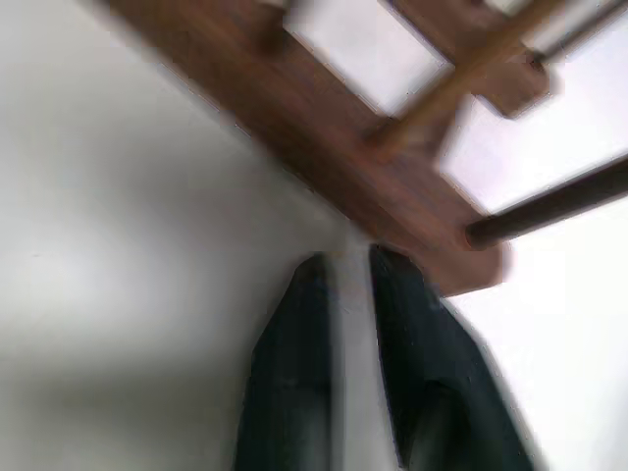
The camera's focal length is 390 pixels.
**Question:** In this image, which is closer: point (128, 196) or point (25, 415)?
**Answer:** point (25, 415)

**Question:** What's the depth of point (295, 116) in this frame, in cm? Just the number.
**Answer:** 9.2

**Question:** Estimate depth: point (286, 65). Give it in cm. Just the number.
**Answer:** 9.2

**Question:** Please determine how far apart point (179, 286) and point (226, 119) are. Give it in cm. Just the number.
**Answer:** 4.7

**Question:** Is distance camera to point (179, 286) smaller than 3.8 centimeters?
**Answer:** No

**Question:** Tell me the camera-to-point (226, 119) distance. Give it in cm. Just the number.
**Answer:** 10.5

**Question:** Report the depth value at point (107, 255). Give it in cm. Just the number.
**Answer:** 8.3

